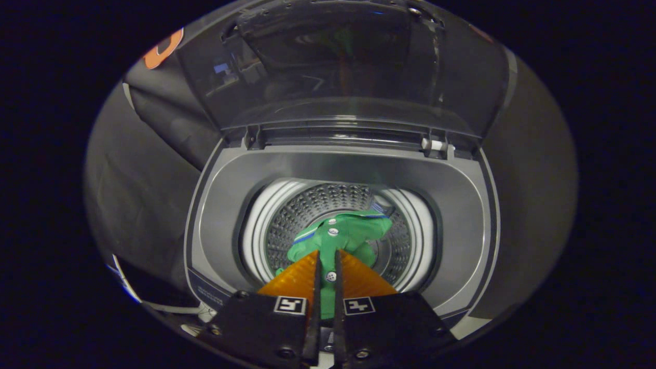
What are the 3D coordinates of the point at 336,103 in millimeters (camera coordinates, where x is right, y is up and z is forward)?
(8, 99, 158)

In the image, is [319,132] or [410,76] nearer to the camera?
[410,76]

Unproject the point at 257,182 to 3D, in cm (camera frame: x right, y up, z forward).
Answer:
(-10.6, 0.4, 23.4)

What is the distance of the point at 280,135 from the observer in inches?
8.02

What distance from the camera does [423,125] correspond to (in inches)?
6.20

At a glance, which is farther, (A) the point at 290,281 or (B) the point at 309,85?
(B) the point at 309,85

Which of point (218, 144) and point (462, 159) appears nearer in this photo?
point (462, 159)

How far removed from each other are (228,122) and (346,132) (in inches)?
6.57

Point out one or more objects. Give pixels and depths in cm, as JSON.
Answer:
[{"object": "washing machine", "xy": [219, 205], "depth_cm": 18.8}]

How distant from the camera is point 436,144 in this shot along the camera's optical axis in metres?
0.160

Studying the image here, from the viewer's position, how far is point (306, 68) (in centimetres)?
12.1

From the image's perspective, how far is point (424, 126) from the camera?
0.158m

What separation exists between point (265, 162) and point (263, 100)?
95 mm

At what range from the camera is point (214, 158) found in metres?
0.201

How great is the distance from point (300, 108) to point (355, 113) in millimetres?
61

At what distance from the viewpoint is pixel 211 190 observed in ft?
0.603

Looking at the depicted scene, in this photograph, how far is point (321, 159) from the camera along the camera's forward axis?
0.649ft

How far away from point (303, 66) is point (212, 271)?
27.2 centimetres
